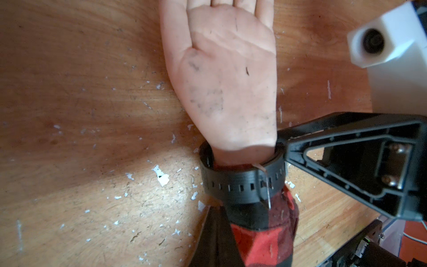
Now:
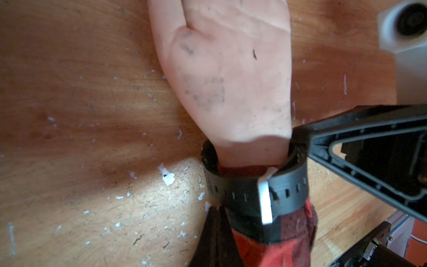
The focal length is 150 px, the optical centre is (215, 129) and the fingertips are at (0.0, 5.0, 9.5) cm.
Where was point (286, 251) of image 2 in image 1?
[273, 238]
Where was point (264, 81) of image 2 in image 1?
[254, 93]
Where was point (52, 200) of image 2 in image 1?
[56, 199]
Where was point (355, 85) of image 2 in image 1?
[339, 90]
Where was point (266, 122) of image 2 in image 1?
[256, 127]
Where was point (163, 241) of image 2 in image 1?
[159, 238]
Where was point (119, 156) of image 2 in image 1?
[118, 159]
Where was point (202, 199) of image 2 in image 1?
[195, 198]
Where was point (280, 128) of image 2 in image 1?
[268, 132]
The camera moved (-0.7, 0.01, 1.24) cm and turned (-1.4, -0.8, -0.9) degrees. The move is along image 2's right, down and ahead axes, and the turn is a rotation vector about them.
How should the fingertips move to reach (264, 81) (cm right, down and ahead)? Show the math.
Match in image 1: (254, 93)
Lens distortion: small
Corrected for the turn = (254, 93) rotated by (1.4, 0.8, 0.9) degrees = (257, 90)
Shift in y = 90 - 81 = 9 px, too small to triangulate
Estimated depth ~ 8.8 cm
Right of the camera ~ 2.8 cm
Down from the camera ~ -2.6 cm
From the fingertips = (right, down, depth) - fingertips = (2.8, -2.6, 8.8) - (0.0, 5.0, 9.5) = (2.8, -7.6, -0.7) cm
If I closed now, would that point be between the fingertips? no
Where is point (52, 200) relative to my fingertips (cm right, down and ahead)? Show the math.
Match in image 1: (56, 199)
Lens distortion: small
Corrected for the turn = (56, 199) rotated by (1.4, 0.8, 0.9) degrees = (61, 191)
Shift in x = 61 - 52 = 9 px, too small to triangulate
Estimated depth ~ 9.5 cm
Right of the camera ~ -10.5 cm
Down from the camera ~ 4.2 cm
From the fingertips = (right, down, depth) - fingertips = (-10.5, 4.2, 9.5) - (0.0, 5.0, 9.5) = (-10.5, -0.8, 0.0) cm
If I closed now, would that point be between the fingertips? no
